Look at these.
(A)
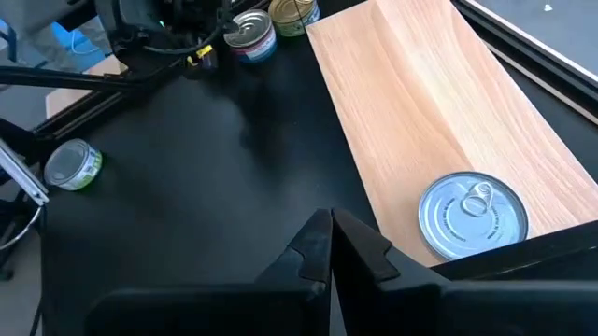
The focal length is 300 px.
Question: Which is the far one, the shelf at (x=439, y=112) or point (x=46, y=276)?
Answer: Point (x=46, y=276)

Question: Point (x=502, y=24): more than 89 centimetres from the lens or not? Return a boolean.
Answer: False

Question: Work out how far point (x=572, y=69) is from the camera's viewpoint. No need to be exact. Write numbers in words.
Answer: Thirty-six centimetres

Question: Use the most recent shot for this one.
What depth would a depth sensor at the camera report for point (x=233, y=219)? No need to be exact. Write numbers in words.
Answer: Forty-two centimetres

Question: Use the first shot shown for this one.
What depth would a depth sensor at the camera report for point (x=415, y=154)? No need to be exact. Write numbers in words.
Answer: Thirty-four centimetres

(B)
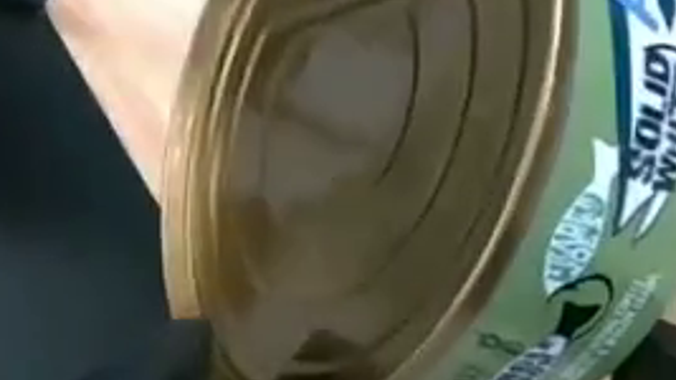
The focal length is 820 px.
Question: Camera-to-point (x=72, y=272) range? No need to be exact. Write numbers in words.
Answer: Thirty-three centimetres

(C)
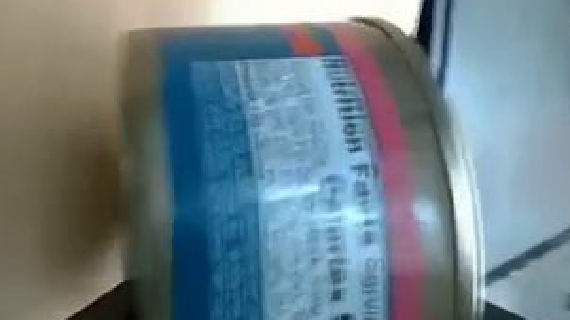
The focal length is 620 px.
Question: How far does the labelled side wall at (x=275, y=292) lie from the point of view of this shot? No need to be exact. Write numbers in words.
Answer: Eight centimetres

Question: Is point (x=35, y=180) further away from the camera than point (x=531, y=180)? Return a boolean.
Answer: False

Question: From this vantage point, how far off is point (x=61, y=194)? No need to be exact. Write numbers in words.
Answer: Fifteen centimetres

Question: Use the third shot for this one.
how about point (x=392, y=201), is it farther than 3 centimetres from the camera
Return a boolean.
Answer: True

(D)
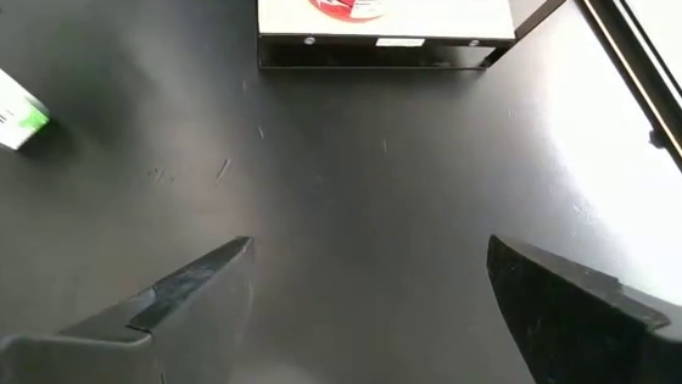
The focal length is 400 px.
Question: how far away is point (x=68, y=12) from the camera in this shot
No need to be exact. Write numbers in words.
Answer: Twenty-nine centimetres

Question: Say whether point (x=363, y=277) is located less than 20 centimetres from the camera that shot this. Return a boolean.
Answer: False

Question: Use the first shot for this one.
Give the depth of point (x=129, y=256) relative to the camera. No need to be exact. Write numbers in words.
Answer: Forty-four centimetres

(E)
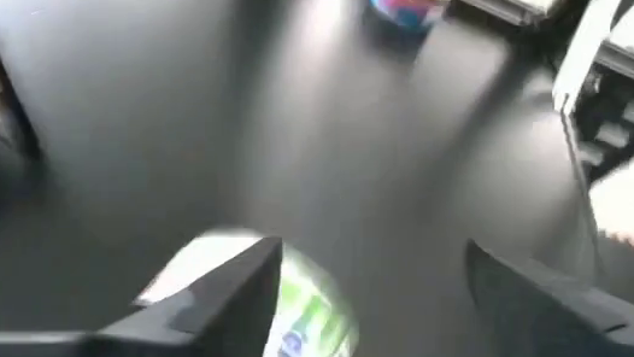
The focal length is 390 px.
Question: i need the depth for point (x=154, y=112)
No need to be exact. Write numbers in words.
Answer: Twenty-five centimetres

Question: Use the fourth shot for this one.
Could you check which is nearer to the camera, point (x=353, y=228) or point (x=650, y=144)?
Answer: Point (x=353, y=228)

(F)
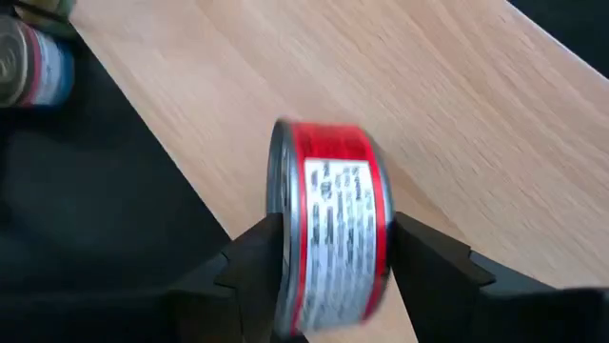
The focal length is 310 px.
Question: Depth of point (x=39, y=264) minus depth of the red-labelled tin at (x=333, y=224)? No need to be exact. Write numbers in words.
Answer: Twenty-seven centimetres

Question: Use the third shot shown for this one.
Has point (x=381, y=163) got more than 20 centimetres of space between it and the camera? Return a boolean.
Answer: False

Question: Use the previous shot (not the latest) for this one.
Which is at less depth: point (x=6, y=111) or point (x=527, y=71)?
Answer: Point (x=6, y=111)

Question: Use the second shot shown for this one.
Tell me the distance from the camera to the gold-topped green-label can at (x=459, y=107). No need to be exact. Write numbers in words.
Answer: Eight centimetres

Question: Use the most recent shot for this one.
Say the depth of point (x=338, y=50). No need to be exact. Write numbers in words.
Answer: Eighteen centimetres

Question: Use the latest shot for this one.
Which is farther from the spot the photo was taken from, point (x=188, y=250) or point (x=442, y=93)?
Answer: Point (x=188, y=250)

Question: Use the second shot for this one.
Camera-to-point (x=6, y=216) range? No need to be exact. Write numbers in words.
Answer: Thirty-six centimetres

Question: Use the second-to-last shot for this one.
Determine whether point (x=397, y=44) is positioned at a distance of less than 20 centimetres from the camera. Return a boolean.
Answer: False

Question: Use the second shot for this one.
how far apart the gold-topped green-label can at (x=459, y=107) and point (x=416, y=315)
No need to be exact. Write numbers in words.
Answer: Two centimetres

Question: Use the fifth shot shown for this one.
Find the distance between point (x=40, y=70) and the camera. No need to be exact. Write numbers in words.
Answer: Twenty-five centimetres

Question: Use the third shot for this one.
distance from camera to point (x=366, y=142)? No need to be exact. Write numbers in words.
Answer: Eight centimetres

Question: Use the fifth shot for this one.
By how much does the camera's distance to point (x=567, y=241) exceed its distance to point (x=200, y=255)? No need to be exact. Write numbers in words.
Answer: Eight centimetres

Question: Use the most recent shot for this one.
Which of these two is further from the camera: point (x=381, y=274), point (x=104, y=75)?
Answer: Point (x=104, y=75)

